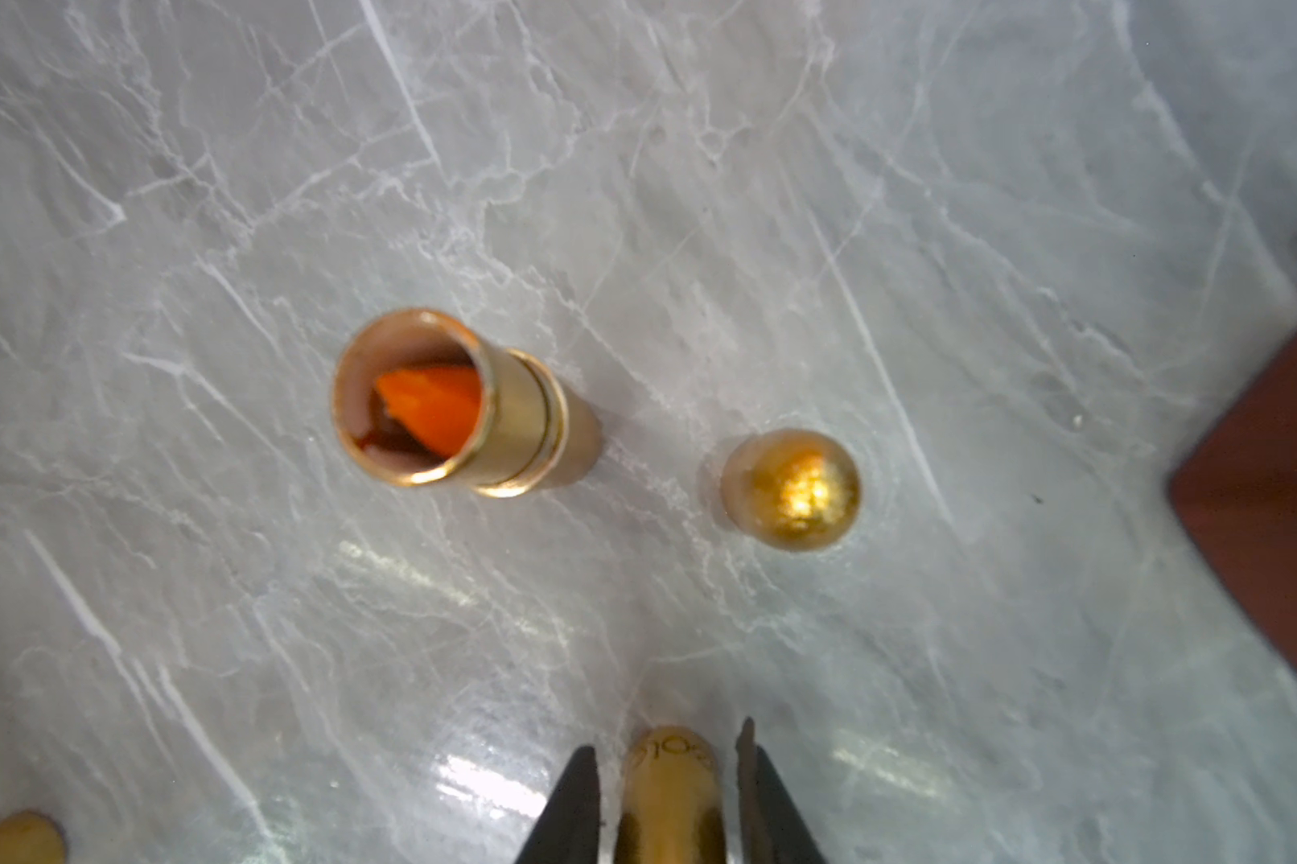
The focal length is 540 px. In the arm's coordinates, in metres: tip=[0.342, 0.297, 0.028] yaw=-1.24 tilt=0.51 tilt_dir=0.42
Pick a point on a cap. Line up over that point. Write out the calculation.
Cap: pixel (672, 847)
Where the gripper would land: (673, 775)
Gap right in the image ≈ 0.002 m
Gap up in the image ≈ -0.002 m
Image right, in the arm's axes = (cos(yaw), sin(yaw)) = (cos(-1.24), sin(-1.24)) = (0.325, -0.946)
Image up, in the arm's axes = (-sin(yaw), cos(yaw)) = (0.946, 0.325)
Move = gap right * image right + gap up * image up = 0.002 * (0.325, -0.946) + (-0.002) * (0.946, 0.325) = (-0.001, -0.003) m
Target = tip + move = (0.342, 0.297) + (-0.001, -0.003) = (0.341, 0.294) m
Length of the move = sqrt((-0.001)^2 + (-0.003)^2) = 0.003 m
Lined up before the move (within 0.02 m)? 0.003 < 0.02, so yes
